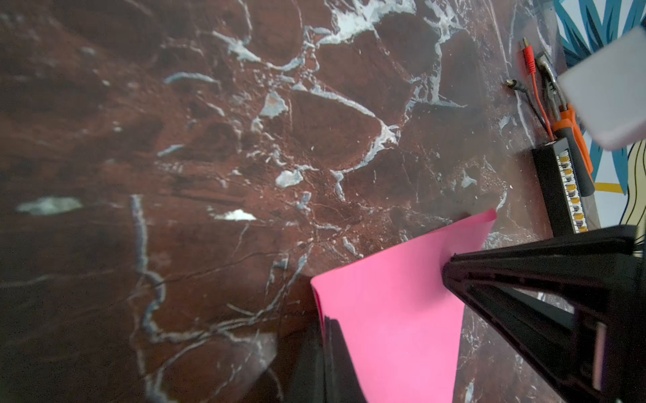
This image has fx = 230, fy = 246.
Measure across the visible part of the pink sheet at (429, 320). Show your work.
Physical span: about 9.4 cm
Edge pixels: (400, 244), (454, 383)
Apparent span = sqrt((454 - 400)^2 + (383 - 244)^2) = 149 px
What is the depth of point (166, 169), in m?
0.079
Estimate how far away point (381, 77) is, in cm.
14.5
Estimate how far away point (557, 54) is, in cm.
41.5
